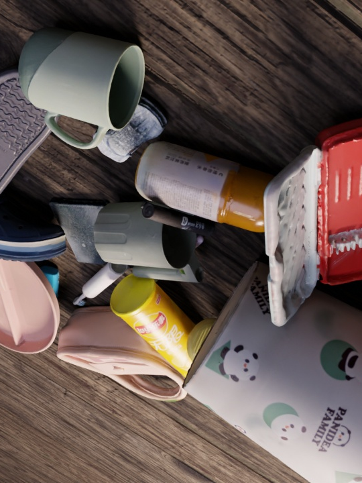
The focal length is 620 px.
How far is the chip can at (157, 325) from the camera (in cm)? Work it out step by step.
Edge pixels: (114, 287), (191, 359)
True span across the view ≈ 15.3 cm
Span in the image = sqrt((191 - 114)^2 + (359 - 287)^2) = 105 px
Distance from the camera = focal length * true span / span in the image = 620 * 15.3 / 105 = 90.3 cm
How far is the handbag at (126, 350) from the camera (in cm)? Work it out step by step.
Edge pixels: (59, 334), (186, 392)
True span across the view ≈ 23.5 cm
Span in the image = sqrt((186 - 59)^2 + (392 - 334)^2) = 140 px
Distance from the camera = focal length * true span / span in the image = 620 * 23.5 / 140 = 104.1 cm
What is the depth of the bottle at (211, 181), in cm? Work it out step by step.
Edge pixels: (137, 167), (263, 204)
True span across the view ≈ 14.3 cm
Span in the image = sqrt((263 - 137)^2 + (204 - 167)^2) = 131 px
Distance from the camera = focal length * true span / span in the image = 620 * 14.3 / 131 = 67.7 cm
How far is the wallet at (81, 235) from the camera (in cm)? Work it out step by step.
Edge pixels: (78, 199), (78, 262)
True span across the view ≈ 8.8 cm
Span in the image = 262 - 199 = 63 px
Distance from the camera = focal length * true span / span in the image = 620 * 8.8 / 63 = 86.6 cm
